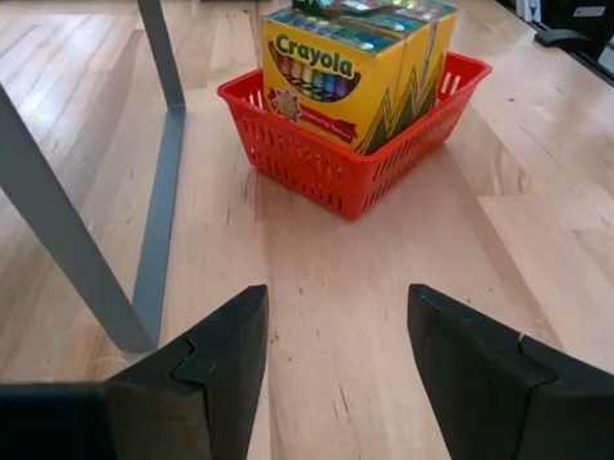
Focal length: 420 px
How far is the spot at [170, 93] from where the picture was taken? 333 millimeters
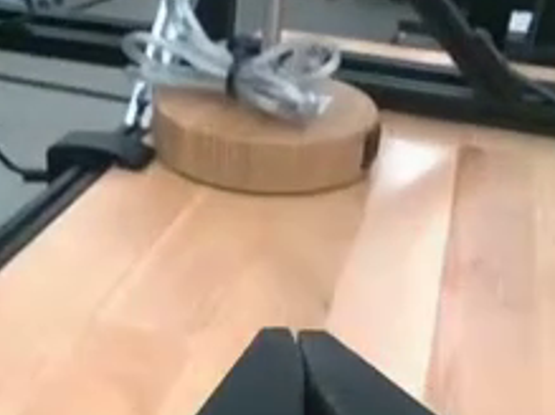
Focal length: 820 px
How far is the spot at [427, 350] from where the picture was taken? 350 millimeters
